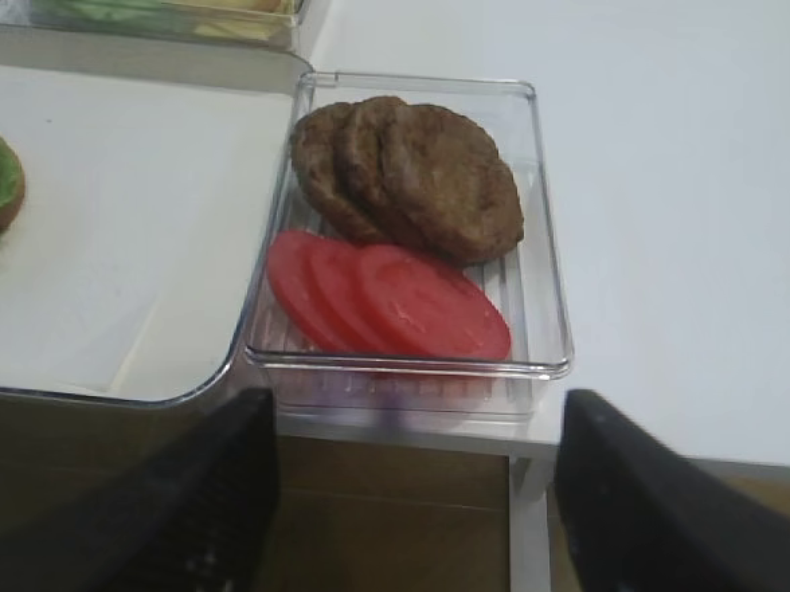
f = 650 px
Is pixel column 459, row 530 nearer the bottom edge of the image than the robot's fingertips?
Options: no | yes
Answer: yes
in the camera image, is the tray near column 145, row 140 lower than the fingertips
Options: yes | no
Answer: no
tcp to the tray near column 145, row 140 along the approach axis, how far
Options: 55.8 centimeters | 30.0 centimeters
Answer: 30.0 centimeters
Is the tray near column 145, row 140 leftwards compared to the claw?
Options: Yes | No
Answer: Yes
